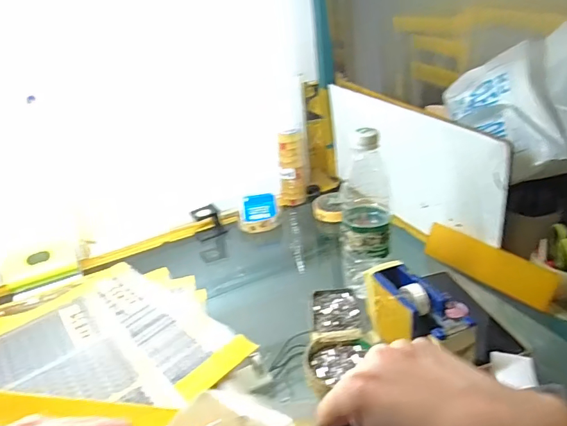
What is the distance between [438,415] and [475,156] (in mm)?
450

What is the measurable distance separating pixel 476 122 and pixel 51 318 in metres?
0.671

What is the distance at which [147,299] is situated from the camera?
64.9 centimetres

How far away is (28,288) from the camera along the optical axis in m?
0.700

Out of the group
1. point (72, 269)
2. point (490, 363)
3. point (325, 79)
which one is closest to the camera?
point (490, 363)

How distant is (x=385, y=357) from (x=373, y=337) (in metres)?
0.314

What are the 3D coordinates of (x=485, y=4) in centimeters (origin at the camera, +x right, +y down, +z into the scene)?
(31.3, -32.4, 69.7)

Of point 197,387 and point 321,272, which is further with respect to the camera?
point 321,272

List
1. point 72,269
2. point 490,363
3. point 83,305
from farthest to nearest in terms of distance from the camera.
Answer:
point 72,269 > point 83,305 > point 490,363

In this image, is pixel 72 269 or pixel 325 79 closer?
pixel 72 269

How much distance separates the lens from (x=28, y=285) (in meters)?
0.701

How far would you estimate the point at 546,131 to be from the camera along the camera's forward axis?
0.557 meters

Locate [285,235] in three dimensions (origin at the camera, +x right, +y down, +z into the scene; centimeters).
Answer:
(0.5, 4.9, 96.0)

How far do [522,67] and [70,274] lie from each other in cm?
72.9

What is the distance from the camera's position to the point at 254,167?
100.5 centimetres

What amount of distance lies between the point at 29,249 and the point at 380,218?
21.89 inches

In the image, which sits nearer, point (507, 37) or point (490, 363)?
point (490, 363)

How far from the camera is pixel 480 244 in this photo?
0.633 m

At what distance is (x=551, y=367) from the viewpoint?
0.623 meters

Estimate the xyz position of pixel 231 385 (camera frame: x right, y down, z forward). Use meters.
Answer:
(-0.058, 0.191, 0.497)

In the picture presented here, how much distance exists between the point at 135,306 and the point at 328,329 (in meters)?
0.278

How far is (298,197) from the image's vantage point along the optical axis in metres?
0.894

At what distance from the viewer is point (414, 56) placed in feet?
2.919
